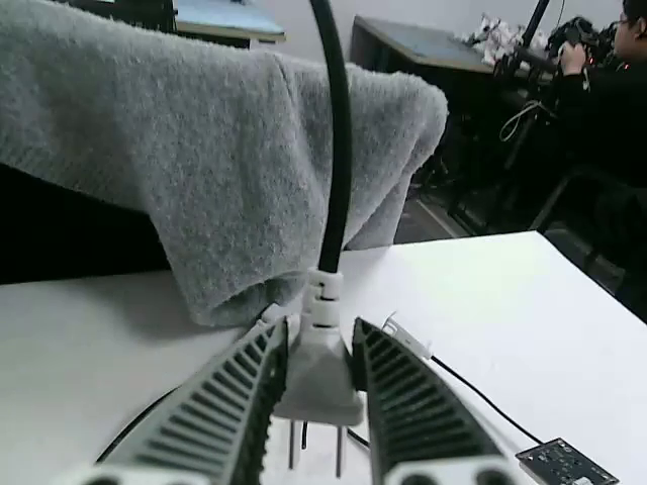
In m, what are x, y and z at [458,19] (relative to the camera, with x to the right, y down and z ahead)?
(0.657, -0.989, 2.098)

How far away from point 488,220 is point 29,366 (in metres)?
1.68

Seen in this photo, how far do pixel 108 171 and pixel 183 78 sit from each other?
0.335 feet

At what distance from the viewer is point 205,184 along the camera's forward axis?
0.32m

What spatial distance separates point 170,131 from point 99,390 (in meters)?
0.20

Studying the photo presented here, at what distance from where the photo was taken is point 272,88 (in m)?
0.29

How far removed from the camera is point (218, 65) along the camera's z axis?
279 millimetres

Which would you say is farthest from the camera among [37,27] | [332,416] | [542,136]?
[542,136]

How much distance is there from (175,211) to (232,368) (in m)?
0.24

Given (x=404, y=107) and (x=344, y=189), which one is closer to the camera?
(x=344, y=189)

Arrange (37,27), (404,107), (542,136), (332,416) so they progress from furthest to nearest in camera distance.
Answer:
(542,136), (404,107), (37,27), (332,416)

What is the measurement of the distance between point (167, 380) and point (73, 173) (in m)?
0.17

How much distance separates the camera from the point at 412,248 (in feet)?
1.90

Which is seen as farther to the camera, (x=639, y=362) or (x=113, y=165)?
(x=639, y=362)

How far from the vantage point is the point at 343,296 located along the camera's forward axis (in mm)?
481

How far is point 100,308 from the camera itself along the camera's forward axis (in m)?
0.40

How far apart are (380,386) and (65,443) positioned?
30.0cm

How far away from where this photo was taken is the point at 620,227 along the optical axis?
1.23m

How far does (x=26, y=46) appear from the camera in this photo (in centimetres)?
26.5

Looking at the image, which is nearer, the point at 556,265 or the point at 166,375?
the point at 166,375

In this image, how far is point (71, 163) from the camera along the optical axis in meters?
0.33

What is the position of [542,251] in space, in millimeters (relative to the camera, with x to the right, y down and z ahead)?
(320, 19, 646)

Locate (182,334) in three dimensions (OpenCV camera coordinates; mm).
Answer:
(-113, 84, 396)
